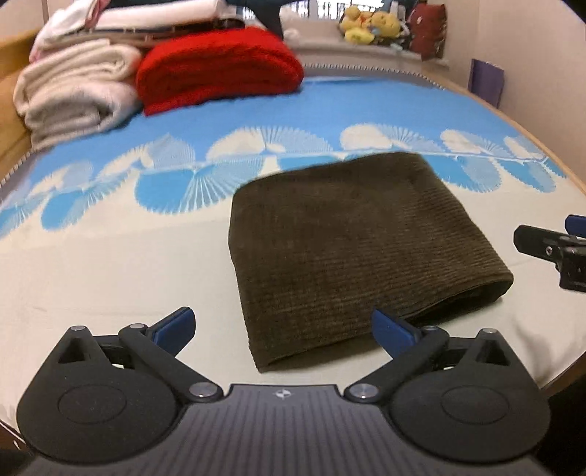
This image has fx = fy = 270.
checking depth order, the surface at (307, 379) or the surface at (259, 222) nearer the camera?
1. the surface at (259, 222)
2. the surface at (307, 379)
2
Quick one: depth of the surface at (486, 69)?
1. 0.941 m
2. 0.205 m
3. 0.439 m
1
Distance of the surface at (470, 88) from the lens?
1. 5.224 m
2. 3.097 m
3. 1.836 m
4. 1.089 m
4
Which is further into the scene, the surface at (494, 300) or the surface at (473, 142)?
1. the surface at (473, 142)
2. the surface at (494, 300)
1
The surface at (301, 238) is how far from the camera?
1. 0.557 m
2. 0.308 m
2
